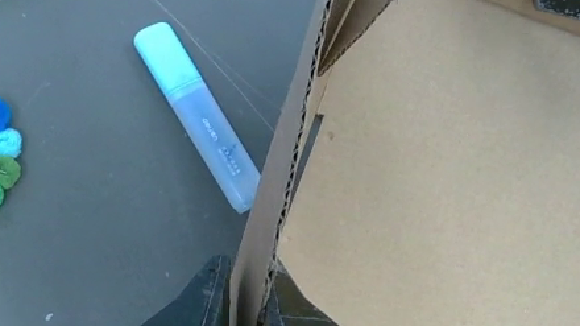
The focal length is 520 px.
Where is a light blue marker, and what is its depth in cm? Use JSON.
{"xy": [170, 64], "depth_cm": 29.0}
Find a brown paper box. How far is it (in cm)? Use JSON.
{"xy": [468, 222], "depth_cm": 20.5}
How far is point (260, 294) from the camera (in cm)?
11.5
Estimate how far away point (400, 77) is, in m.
0.198
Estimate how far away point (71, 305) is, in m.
0.263
